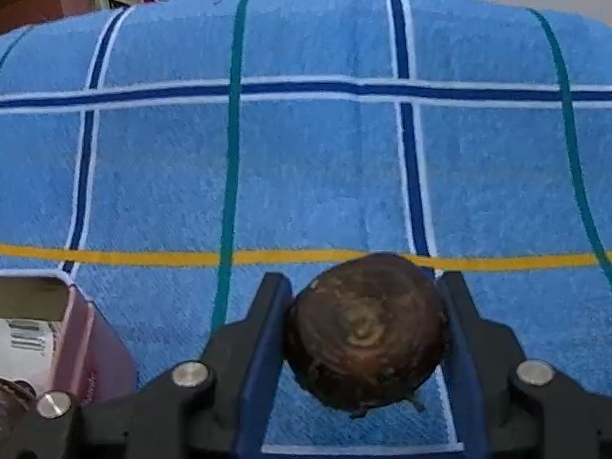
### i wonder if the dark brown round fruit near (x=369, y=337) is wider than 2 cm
yes

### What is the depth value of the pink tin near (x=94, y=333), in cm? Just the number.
12

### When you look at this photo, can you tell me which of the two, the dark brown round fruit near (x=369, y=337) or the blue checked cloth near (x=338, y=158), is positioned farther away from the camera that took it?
blue checked cloth

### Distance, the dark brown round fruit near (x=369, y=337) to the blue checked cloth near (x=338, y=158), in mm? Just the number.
114

